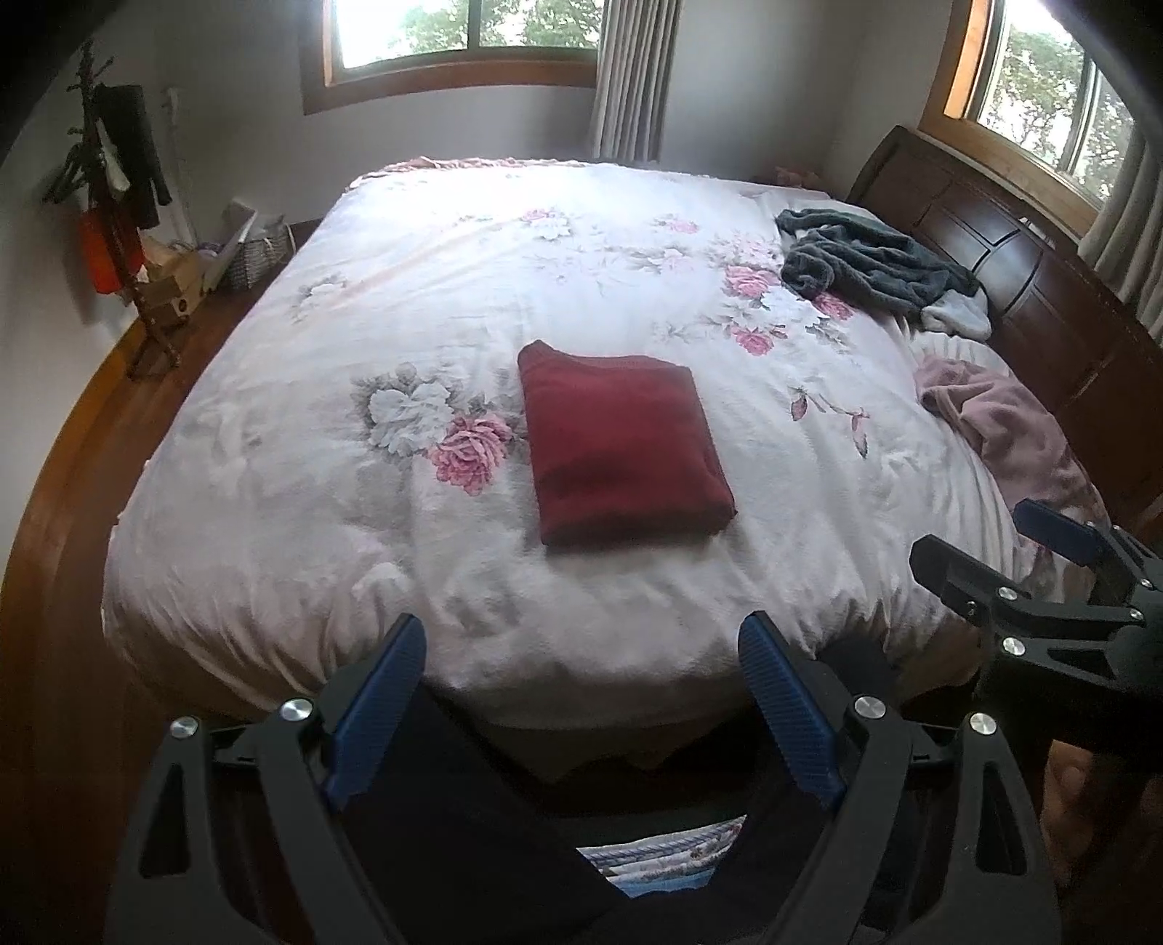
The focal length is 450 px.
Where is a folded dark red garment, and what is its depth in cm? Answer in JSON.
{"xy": [622, 443], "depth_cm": 53.2}
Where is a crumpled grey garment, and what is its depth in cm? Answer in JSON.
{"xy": [866, 262], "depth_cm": 87.8}
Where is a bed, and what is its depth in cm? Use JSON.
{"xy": [290, 523], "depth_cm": 46.7}
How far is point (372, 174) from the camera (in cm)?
118.0
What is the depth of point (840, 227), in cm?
95.2
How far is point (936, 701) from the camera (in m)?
0.681
